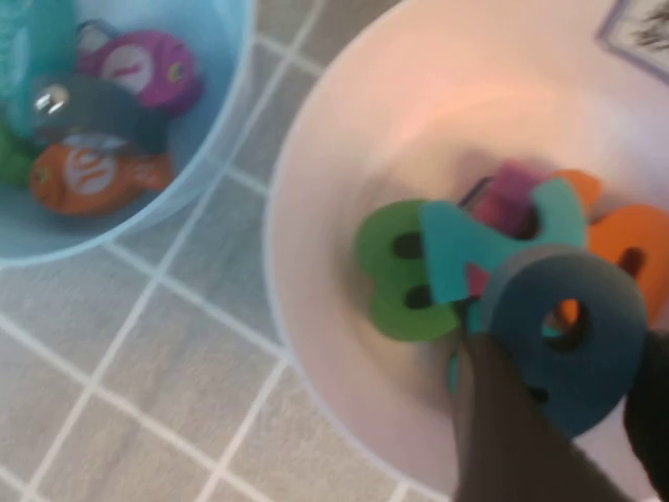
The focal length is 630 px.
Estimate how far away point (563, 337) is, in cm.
12.0
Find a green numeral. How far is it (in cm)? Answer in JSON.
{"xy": [398, 273], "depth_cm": 17.1}
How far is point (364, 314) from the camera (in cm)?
18.0
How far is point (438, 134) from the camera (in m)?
0.183
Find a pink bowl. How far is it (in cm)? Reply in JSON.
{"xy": [418, 124], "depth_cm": 18.1}
